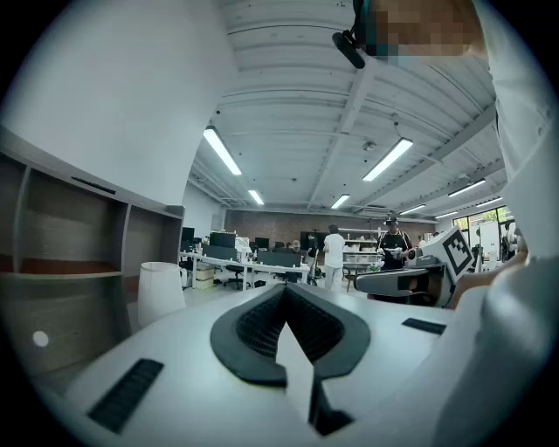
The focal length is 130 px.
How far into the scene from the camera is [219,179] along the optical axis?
3642 mm

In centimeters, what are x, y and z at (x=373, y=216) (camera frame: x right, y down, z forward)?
(387.7, -13.7, 489.9)

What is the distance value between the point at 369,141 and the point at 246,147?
2167 millimetres

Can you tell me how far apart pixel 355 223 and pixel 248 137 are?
15.966 feet

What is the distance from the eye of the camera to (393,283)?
0.441ft

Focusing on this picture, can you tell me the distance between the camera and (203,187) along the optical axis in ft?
12.579

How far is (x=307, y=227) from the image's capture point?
496.5cm

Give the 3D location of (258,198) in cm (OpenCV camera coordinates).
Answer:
(-81.0, -74.7, 444.4)

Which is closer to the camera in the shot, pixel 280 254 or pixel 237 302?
pixel 237 302

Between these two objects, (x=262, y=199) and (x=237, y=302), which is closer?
(x=237, y=302)

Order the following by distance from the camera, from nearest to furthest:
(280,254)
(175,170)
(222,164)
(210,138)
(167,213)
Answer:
(167,213) → (175,170) → (210,138) → (280,254) → (222,164)

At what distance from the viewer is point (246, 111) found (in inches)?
60.61

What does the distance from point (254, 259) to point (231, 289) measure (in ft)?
3.368

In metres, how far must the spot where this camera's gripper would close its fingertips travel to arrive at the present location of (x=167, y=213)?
0.569

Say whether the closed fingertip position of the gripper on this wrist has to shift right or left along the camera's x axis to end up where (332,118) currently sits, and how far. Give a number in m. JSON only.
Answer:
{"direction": "right", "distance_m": 0.742}

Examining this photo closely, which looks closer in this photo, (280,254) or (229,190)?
(280,254)

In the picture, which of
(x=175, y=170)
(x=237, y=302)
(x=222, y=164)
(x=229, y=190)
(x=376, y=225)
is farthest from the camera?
(x=376, y=225)

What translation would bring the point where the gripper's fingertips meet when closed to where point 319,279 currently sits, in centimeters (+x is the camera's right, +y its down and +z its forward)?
(128.9, 200.9, 409.9)

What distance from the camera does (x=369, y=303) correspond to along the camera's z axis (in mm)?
54

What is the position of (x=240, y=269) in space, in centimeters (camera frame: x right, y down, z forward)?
(-93.7, 112.8, 282.8)

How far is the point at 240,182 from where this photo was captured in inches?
144.58

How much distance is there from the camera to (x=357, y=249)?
15.840 ft

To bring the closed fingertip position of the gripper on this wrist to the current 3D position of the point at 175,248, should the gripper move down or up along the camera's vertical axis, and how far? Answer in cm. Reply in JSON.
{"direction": "down", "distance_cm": 7.4}

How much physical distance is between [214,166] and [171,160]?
9.682 ft

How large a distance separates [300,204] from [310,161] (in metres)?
2.394

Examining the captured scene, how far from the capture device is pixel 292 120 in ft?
5.627

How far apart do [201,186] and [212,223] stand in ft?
4.948
